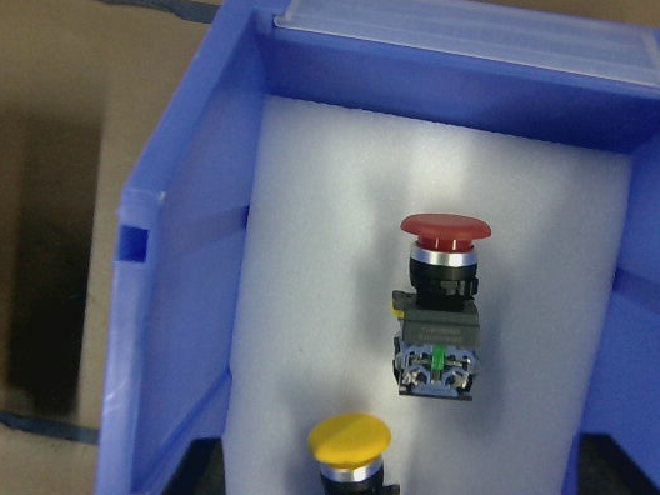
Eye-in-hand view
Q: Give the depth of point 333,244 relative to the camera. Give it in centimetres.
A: 27.6
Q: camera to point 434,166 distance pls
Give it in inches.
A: 10.5
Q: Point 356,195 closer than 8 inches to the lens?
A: Nope
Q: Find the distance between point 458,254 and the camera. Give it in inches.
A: 9.5
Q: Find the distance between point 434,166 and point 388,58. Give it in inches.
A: 2.4
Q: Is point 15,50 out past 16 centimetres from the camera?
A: Yep
